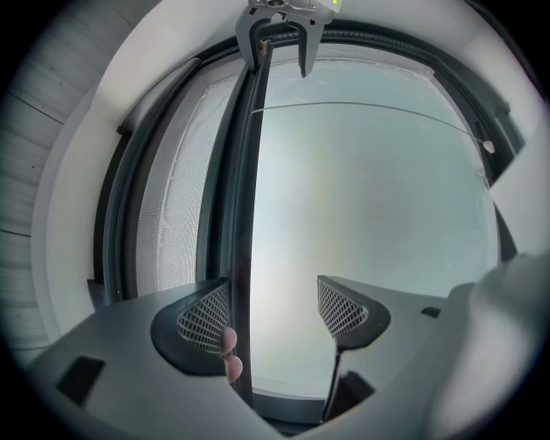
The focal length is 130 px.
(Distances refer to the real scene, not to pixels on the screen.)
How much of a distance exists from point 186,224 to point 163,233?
72 millimetres

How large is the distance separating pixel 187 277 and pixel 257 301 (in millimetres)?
129

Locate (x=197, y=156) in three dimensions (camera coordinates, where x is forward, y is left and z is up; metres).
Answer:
(0.224, 0.159, 0.126)

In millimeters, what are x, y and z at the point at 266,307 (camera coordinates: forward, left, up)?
(147, 12, -113)

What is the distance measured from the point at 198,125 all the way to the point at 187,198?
0.200m

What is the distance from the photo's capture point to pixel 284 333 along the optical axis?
135 mm

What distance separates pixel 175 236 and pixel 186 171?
13.1 cm

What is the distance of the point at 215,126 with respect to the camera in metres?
0.235

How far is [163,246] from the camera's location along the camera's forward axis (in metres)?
0.208

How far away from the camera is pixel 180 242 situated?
19.7 cm

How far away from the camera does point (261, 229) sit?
0.172 meters

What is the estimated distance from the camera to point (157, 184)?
8.23 inches

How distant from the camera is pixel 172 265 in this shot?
19.4cm

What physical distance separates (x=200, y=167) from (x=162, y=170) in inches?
3.98

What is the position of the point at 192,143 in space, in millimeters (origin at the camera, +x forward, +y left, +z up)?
(239, 190, 170)

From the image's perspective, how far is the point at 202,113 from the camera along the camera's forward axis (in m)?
0.259

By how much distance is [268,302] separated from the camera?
148 mm
